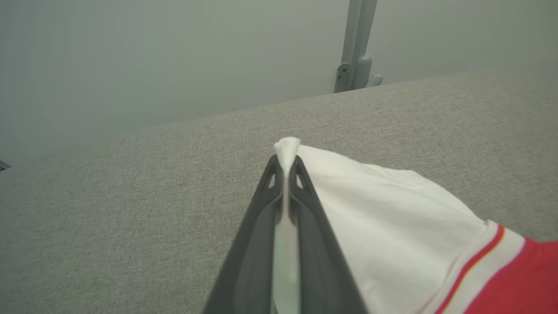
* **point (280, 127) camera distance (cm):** 22.3
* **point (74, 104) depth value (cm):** 47.3
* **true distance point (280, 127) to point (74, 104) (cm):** 54.5
